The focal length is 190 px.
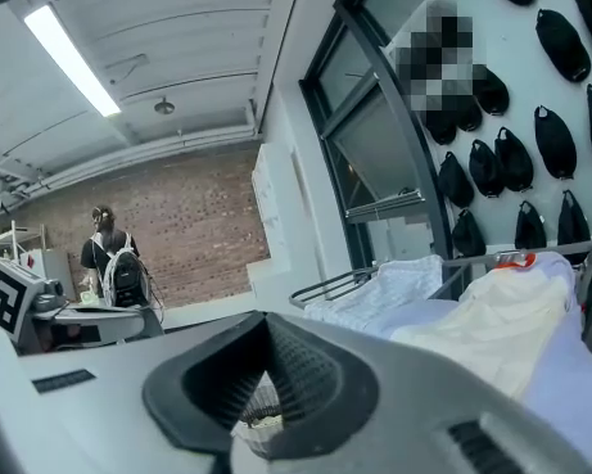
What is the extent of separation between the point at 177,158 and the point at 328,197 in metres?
2.191

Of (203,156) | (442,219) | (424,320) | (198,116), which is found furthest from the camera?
(203,156)

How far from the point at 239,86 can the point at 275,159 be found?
122.2 centimetres

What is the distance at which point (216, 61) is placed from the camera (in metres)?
1.352

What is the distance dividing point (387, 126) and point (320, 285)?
117.0 centimetres

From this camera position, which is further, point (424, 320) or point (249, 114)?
point (249, 114)

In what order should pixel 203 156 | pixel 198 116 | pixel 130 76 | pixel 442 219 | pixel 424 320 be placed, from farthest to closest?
pixel 203 156 > pixel 198 116 > pixel 130 76 > pixel 442 219 > pixel 424 320

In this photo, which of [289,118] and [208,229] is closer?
[289,118]

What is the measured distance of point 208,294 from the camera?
2460 millimetres

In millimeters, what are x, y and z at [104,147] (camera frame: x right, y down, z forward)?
(-2748, -1268, 1804)

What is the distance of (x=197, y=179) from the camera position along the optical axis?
240.8 centimetres

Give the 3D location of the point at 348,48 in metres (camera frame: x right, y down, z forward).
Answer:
(0.494, -1.506, 1.155)

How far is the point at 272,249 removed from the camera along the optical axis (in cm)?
258.3

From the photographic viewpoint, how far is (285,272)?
5.402 ft

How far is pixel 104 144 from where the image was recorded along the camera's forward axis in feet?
5.806

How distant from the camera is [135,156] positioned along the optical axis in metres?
1.860

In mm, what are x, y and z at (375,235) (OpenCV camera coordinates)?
(745, -4, 1787)

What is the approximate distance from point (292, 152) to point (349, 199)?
71.4 cm

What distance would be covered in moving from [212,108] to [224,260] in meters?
2.088

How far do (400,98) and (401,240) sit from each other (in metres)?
1.042

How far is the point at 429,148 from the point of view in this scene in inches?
34.77

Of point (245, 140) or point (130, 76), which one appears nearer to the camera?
point (130, 76)

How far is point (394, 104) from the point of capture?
89.9 centimetres
